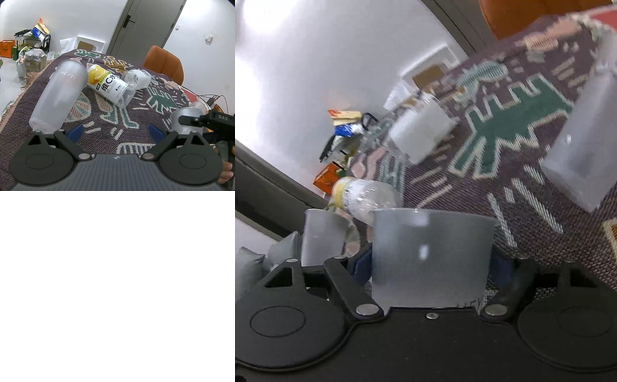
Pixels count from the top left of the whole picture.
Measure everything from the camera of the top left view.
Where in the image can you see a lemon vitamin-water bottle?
(108, 85)

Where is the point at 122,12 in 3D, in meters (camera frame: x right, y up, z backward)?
(0.089, 1.277, -1.240)

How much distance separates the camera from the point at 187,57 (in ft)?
3.634

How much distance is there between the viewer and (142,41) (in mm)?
1576

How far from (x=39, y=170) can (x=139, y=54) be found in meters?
1.909

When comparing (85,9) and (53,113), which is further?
(85,9)

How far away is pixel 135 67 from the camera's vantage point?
0.564 meters

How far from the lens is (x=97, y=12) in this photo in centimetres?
122.1

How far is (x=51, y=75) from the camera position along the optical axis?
10.72 inches

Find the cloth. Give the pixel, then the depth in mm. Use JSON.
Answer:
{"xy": [102, 117], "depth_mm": 239}

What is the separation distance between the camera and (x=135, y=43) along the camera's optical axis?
62.68 inches

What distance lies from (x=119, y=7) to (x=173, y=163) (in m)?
1.784

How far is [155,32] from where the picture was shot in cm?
148.3

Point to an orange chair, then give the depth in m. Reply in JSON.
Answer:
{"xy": [163, 63], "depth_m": 0.872}

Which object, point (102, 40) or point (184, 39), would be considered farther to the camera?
point (102, 40)

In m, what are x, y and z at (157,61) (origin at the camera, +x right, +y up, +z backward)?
(0.336, 0.309, -0.828)

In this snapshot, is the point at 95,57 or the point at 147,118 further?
the point at 95,57

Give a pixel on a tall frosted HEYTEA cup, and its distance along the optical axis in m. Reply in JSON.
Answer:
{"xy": [58, 95], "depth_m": 0.167}

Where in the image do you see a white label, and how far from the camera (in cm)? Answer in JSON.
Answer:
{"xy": [138, 79], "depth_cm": 32.7}

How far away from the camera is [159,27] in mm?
1420

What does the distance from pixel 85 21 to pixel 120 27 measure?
0.540m

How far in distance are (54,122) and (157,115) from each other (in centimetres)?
28.5
